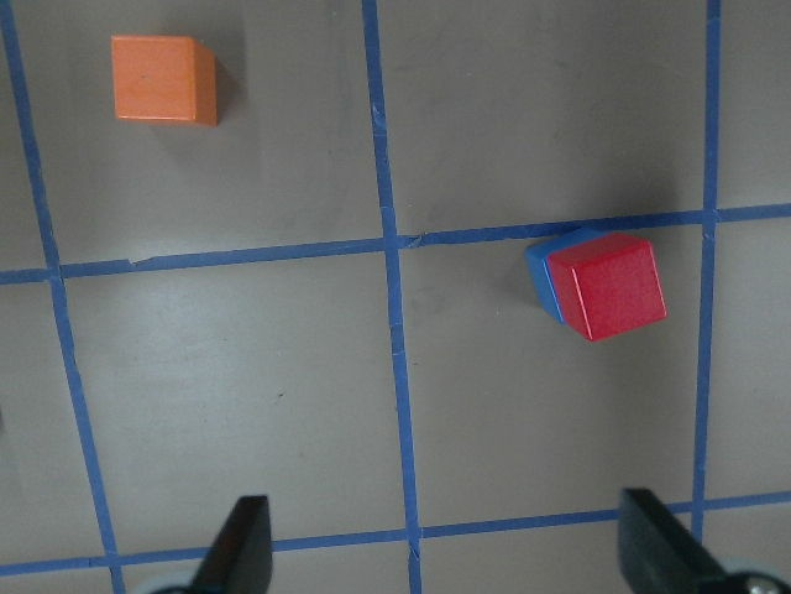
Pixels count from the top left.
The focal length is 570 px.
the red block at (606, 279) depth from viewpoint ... 33.4 centimetres
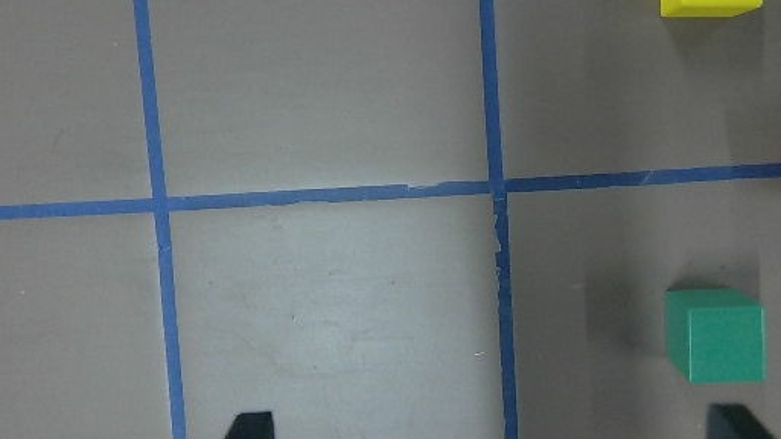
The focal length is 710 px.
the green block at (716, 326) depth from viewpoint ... 44.6 centimetres
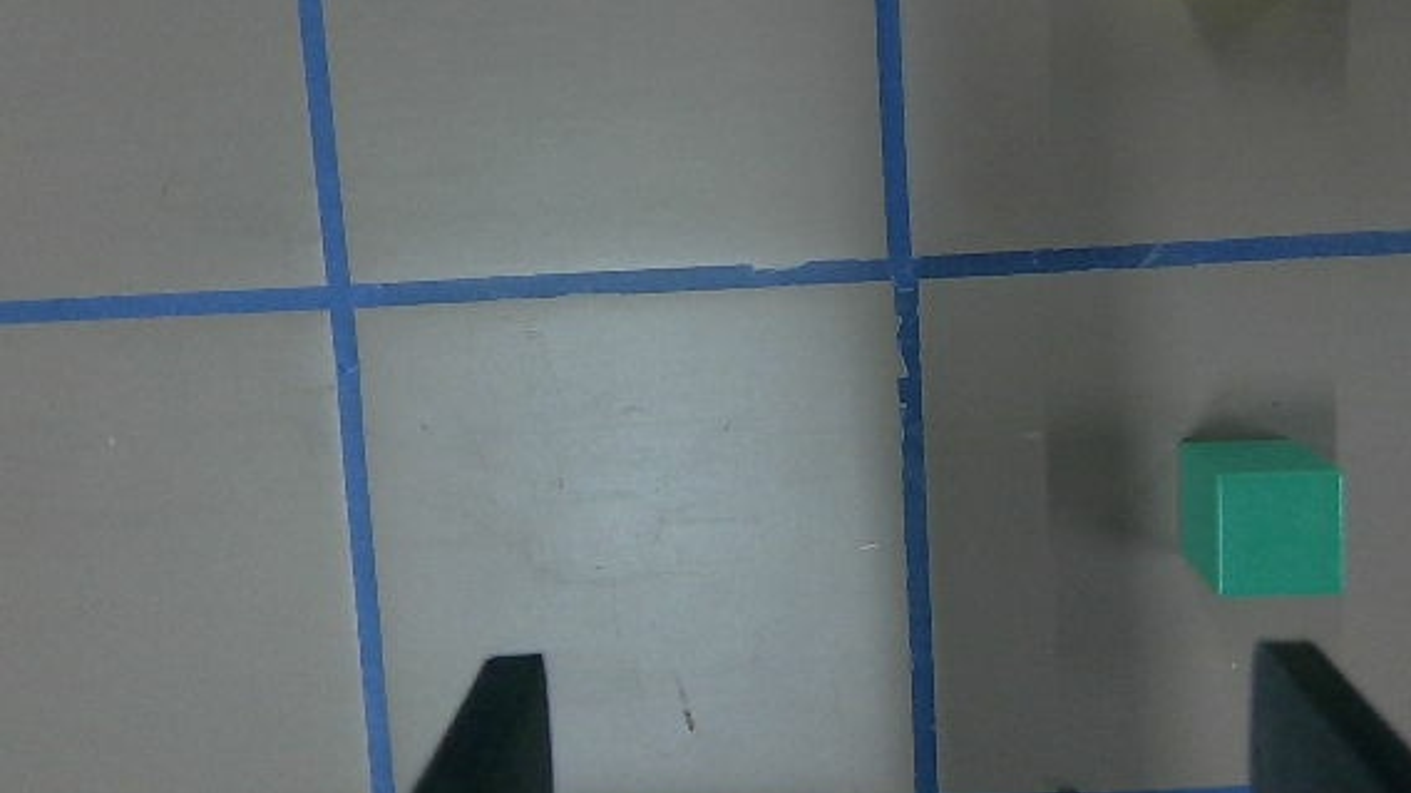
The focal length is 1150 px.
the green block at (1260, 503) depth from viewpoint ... 43.7 centimetres
